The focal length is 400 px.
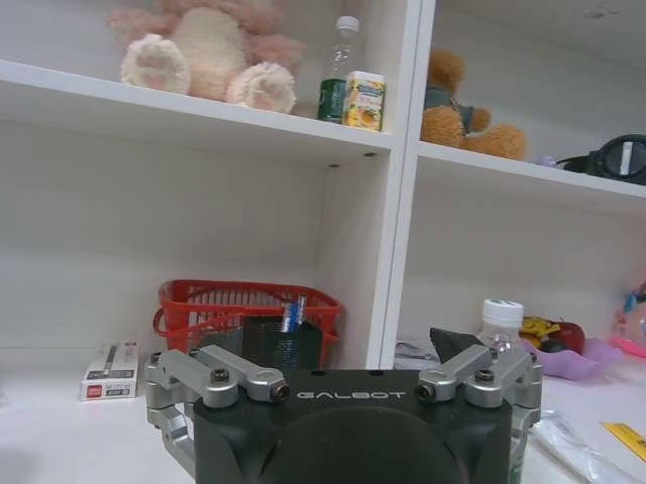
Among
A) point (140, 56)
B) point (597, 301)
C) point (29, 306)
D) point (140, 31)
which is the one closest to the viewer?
point (140, 56)

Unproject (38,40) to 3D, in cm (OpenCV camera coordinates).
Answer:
(-39.6, -29.1, 55.7)

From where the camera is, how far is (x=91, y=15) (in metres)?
0.573

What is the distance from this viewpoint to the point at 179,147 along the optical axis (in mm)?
626

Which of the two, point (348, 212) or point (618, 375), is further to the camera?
point (618, 375)

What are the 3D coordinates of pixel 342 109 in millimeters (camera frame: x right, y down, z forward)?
(33, -182, 529)

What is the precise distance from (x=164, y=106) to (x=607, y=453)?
0.631m

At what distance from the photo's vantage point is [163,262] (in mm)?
635

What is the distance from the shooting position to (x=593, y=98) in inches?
34.86

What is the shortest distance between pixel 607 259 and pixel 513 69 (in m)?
0.509

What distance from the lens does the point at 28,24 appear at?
55.2cm

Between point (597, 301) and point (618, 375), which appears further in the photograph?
point (597, 301)

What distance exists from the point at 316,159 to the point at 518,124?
492 millimetres

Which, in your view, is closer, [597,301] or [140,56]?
[140,56]

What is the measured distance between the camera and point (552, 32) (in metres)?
0.798

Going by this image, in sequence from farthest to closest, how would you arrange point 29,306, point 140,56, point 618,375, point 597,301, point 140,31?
1. point 597,301
2. point 618,375
3. point 29,306
4. point 140,31
5. point 140,56

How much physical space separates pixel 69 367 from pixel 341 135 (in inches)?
18.68

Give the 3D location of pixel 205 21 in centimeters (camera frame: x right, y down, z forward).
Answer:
(-14.5, -29.0, 50.7)

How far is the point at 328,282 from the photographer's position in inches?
25.50

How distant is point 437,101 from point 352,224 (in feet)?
0.818

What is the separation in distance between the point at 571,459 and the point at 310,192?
0.513m

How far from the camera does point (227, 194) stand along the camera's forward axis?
25.86 inches

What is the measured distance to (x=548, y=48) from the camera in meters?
0.834
